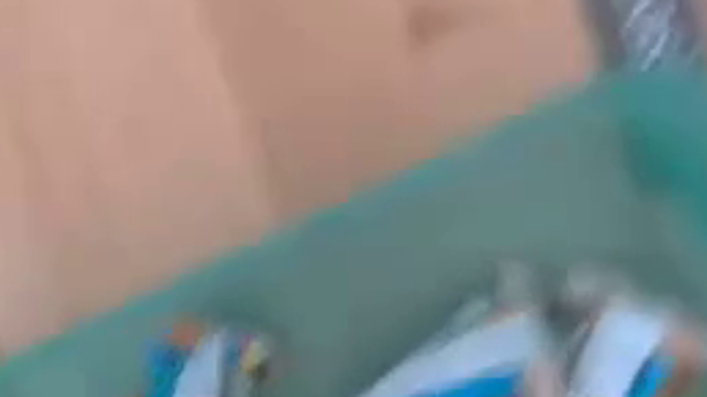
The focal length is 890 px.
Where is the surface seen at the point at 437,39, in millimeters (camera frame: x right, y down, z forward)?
(20, -39, 226)

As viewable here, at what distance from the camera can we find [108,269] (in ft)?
0.800

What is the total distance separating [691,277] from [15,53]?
0.618 ft

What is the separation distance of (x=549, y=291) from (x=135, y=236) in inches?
4.41

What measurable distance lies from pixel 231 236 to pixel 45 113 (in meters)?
0.063

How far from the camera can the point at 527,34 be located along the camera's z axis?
223mm

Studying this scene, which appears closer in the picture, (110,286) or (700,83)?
(700,83)

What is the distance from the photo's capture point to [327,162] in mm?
232

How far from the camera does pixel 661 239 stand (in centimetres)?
22.2

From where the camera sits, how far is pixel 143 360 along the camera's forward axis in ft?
0.799

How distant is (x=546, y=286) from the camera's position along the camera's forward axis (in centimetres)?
22.6

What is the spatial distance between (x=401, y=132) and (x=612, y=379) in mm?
79

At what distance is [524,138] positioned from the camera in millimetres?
225

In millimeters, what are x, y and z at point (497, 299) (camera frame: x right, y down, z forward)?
(36, 26, 226)

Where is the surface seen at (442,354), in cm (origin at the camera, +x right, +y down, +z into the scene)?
(2.0, 3.6, 20.3)

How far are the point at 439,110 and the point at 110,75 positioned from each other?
0.089 metres

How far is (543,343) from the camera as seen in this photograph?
0.203 metres

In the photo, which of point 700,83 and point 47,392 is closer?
point 700,83

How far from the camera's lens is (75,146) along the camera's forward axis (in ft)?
0.798

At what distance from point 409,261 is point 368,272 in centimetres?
1.1
